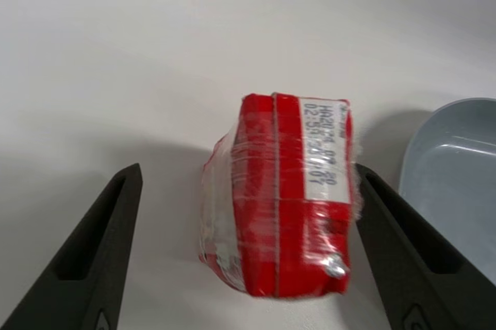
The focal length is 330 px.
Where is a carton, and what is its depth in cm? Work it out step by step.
Pixel: (278, 195)
Edges: (275, 298), (286, 94)
Size in the image = √((286 − 275)² + (298 − 94)²) = 204 px
True size ≈ 5.5 cm
Distance from the camera = focal length × true size ÷ size in the image = 330 × 5.5 ÷ 204 = 8.9 cm
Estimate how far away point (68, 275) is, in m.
0.08
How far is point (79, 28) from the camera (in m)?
0.17
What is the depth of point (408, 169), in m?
0.17
